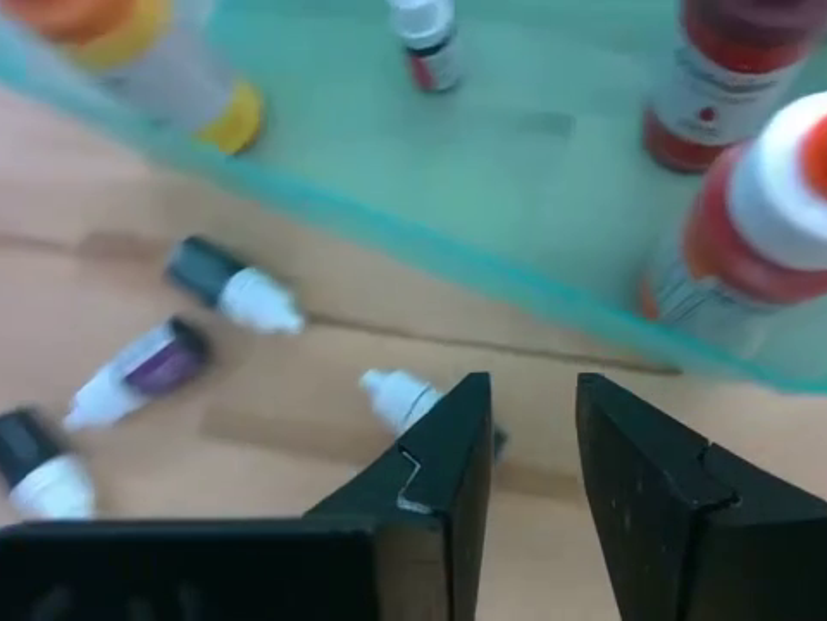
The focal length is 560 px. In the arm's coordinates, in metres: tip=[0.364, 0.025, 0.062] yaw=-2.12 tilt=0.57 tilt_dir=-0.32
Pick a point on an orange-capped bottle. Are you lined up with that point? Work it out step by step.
Orange-capped bottle: pixel (807, 181)
Going straight down, the gripper lands at: (557, 410)
Error right in the picture ≈ 0.045 m
Error up in the picture ≈ 0.036 m
Picture right, in the arm's axes = (cos(yaw), sin(yaw)) = (cos(-2.12), sin(-2.12)) = (-0.522, -0.853)
Picture up, in the arm's axes = (-sin(yaw), cos(yaw)) = (0.853, -0.522)
Move = error right × picture right + error up × picture up = 0.045 × (-0.522, -0.853) + 0.036 × (0.853, -0.522) = (0.007, -0.057) m
New position = tip + move = (0.364, 0.025) + (0.007, -0.057) = (0.371, -0.032) m
Distance to move = √(0.007² + (-0.057)²) = 0.057 m
Lined up (within 0.02 m)? 0.057 ≥ 0.02, so no
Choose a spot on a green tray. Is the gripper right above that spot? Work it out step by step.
Green tray: pixel (459, 242)
Going straight down, the gripper lands at: (557, 410)
Error right in the picture ≈ -0.033 m
Error up in the picture ≈ 0.057 m
Picture right, in the arm's axes = (cos(yaw), sin(yaw)) = (cos(-2.12), sin(-2.12)) = (-0.522, -0.853)
Picture up, in the arm's axes = (-sin(yaw), cos(yaw)) = (0.853, -0.522)
Move = error right × picture right + error up × picture up = -0.033 × (-0.522, -0.853) + 0.057 × (0.853, -0.522) = (0.066, -0.002) m
New position = tip + move = (0.364, 0.025) + (0.066, -0.002) = (0.430, 0.023) m
Distance to move = √(0.066² + (-0.002)²) = 0.066 m
Lined up (within 0.02 m)? 0.066 ≥ 0.02, so no
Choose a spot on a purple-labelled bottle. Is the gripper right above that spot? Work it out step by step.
Purple-labelled bottle: pixel (154, 366)
Going straight down, the gripper lands at: (557, 410)
Error right in the picture ≈ -0.126 m
Error up in the picture ≈ 0.012 m
Picture right, in the arm's axes = (cos(yaw), sin(yaw)) = (cos(-2.12), sin(-2.12)) = (-0.522, -0.853)
Picture up, in the arm's axes = (-sin(yaw), cos(yaw)) = (0.853, -0.522)
Move = error right × picture right + error up × picture up = -0.126 × (-0.522, -0.853) + 0.012 × (0.853, -0.522) = (0.076, 0.101) m
New position = tip + move = (0.364, 0.025) + (0.076, 0.101) = (0.440, 0.126) m
Distance to move = √(0.076² + 0.101²) = 0.126 m
Lined up (within 0.02 m)? 0.126 ≥ 0.02, so no
